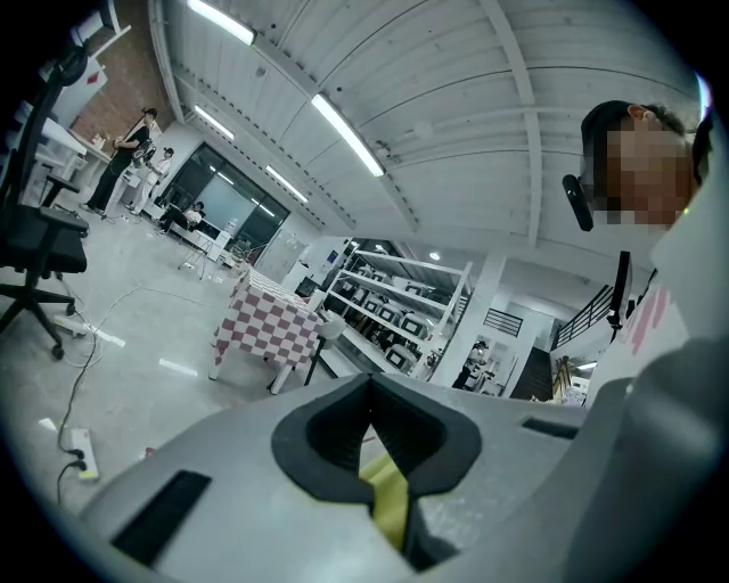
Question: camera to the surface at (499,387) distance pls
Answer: The depth is 9.2 feet.

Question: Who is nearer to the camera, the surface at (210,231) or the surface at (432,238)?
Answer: The surface at (432,238), I think.

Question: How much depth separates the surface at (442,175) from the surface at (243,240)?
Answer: 7.8 feet more distance.

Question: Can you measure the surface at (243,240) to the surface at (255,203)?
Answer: They're about 3.8 feet apart.

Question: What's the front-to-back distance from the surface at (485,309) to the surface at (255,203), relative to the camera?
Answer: Around 7.5 feet deeper.

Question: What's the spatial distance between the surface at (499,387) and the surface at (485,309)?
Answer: Just about 7.8 feet.

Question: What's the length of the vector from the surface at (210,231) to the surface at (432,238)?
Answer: My estimate is 18.9 feet.

